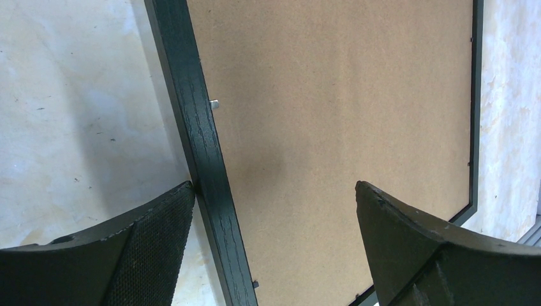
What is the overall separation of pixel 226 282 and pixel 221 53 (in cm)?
13.1

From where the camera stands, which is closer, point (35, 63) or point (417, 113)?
point (35, 63)

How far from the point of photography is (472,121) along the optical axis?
334 millimetres

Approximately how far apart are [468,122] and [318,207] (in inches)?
10.00

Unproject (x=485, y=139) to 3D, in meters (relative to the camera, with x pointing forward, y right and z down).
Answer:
(0.376, 0.290, -0.018)

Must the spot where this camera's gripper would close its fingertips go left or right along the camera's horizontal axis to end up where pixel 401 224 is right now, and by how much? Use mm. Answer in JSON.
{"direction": "right", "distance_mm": 43}

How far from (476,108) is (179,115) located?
1.161 ft

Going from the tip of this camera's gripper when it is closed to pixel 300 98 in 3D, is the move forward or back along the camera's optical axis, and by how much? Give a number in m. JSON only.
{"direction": "forward", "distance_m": 0.033}

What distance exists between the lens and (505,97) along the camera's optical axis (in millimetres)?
398

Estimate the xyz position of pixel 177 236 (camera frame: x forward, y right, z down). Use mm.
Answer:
(123, -44, 37)

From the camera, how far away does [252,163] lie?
0.168 meters

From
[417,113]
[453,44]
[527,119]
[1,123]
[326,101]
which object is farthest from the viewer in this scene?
[527,119]

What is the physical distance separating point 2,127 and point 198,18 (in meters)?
0.095

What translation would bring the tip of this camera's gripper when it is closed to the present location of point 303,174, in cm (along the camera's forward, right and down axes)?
(4.3, 2.0, -0.4)

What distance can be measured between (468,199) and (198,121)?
0.381 m

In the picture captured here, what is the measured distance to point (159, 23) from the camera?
125 millimetres

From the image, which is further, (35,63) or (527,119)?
(527,119)

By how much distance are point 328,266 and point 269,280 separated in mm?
57

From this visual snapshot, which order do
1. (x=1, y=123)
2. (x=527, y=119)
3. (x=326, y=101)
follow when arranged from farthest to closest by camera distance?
(x=527, y=119) → (x=326, y=101) → (x=1, y=123)

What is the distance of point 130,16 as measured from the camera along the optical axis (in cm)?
12.6

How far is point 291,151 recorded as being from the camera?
7.22 inches

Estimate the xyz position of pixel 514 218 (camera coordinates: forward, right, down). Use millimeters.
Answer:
(496, 436, 119)

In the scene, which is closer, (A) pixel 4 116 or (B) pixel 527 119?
(A) pixel 4 116

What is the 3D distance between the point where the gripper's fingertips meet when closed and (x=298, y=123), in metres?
0.054

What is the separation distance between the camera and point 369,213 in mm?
126

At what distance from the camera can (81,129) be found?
12.2 centimetres

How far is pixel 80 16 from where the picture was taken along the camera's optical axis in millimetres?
116
